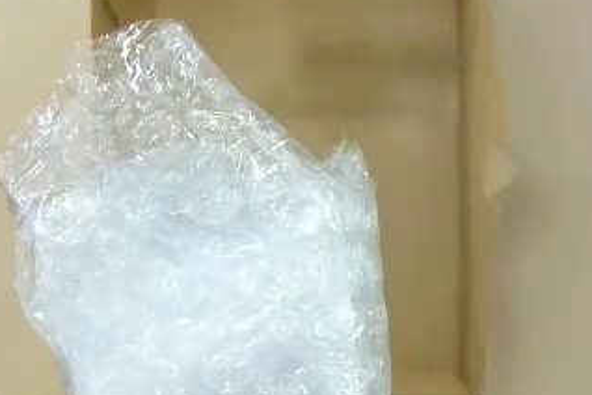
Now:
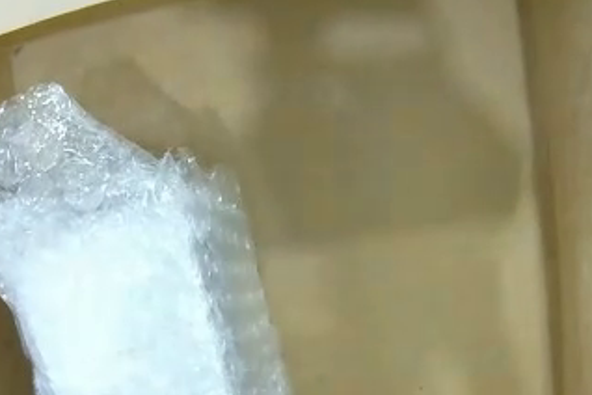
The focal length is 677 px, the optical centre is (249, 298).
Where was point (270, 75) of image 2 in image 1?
[307, 16]
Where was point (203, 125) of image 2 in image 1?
[265, 40]
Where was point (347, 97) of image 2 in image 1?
[350, 33]
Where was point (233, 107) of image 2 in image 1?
[283, 31]
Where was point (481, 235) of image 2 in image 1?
[422, 123]
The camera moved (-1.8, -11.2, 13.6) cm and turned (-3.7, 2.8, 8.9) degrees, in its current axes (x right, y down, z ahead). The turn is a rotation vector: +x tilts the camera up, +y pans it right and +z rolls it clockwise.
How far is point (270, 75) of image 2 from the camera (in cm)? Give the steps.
Match in image 1: (307, 16)
Lens distortion: too large to triangulate
Depth ≈ 21.7 cm
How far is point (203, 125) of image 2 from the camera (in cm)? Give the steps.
Match in image 1: (265, 40)
Lens distortion: too large to triangulate
Depth ≈ 22.4 cm
